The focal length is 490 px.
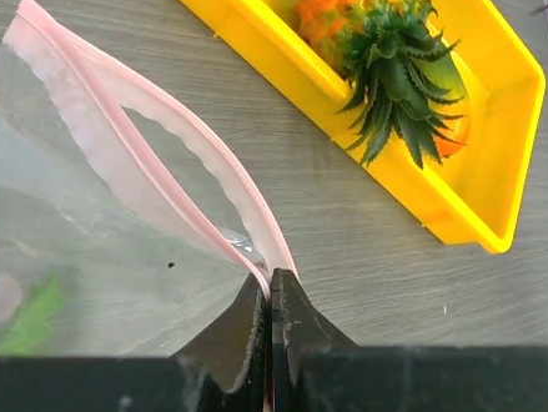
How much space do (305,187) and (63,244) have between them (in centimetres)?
19.4

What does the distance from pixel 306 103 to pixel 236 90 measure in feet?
0.184

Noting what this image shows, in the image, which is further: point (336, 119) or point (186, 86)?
point (336, 119)

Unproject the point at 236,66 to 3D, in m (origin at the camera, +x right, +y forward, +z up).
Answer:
(-0.029, 0.382, 0.107)

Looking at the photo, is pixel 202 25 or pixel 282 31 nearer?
pixel 282 31

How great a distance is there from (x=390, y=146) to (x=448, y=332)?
0.645ft

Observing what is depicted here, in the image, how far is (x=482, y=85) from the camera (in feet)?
1.865

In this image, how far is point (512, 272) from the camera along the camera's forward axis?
0.534m

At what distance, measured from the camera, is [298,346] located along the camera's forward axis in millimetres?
87

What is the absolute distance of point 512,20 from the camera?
65.8 centimetres

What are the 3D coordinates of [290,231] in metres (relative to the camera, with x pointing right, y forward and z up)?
(0.013, 0.377, -0.020)

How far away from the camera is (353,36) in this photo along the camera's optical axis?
0.348 metres

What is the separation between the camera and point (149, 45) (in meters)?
0.345

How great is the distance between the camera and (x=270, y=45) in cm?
35.3

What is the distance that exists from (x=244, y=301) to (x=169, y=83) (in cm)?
26.2

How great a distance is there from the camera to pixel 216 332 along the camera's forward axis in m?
0.096

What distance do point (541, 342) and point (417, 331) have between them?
208 millimetres

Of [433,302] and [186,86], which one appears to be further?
[433,302]

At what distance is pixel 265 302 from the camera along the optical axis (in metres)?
0.127

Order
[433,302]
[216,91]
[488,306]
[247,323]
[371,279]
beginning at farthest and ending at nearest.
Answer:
1. [488,306]
2. [433,302]
3. [371,279]
4. [216,91]
5. [247,323]

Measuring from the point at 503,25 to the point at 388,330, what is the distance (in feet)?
1.117

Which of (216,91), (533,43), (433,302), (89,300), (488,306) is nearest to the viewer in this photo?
(89,300)

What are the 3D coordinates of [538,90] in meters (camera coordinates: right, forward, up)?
(0.287, 0.525, 0.125)
